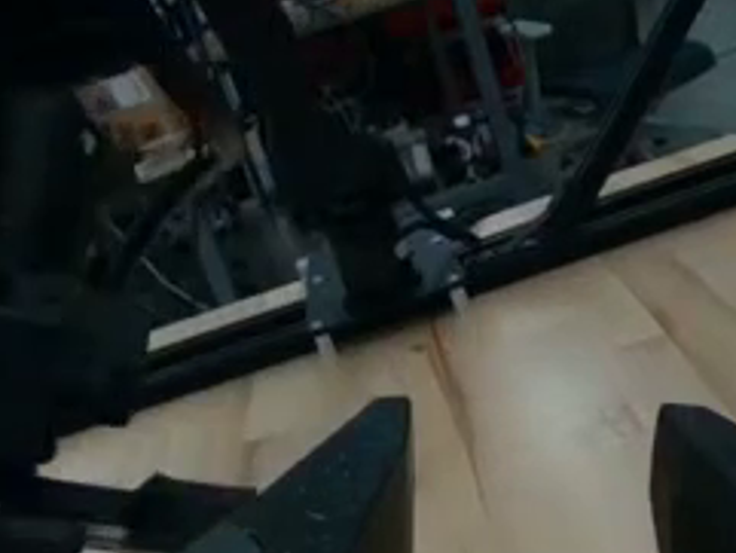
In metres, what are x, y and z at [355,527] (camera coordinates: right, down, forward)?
(-0.001, 0.018, 0.073)

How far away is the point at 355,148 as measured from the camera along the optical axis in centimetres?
70.5

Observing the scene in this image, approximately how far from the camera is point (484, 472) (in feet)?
1.859

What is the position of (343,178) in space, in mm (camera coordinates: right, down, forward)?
(-16, -70, 709)

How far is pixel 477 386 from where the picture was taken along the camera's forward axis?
670 mm

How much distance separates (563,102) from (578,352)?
2789 millimetres

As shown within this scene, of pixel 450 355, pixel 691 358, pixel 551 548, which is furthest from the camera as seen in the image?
pixel 450 355

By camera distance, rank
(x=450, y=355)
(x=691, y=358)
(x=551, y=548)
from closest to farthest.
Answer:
(x=551, y=548)
(x=691, y=358)
(x=450, y=355)

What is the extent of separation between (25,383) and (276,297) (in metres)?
0.687

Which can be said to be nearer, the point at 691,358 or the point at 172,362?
the point at 691,358

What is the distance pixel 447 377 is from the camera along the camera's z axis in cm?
70.3

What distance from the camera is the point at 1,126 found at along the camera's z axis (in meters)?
0.279

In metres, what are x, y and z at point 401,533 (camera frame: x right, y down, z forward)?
(0.003, 0.024, 0.091)

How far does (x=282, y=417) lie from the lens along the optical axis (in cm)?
73.5

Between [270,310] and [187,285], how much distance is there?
262.0cm

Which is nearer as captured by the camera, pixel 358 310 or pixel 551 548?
pixel 551 548

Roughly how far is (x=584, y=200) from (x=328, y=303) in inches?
9.10

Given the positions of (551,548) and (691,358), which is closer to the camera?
(551,548)

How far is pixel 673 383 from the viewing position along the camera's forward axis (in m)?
0.582

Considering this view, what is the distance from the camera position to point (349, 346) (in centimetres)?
81.6

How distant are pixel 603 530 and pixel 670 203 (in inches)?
15.73

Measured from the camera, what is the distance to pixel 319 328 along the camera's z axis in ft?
2.679

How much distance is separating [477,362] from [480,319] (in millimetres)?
76
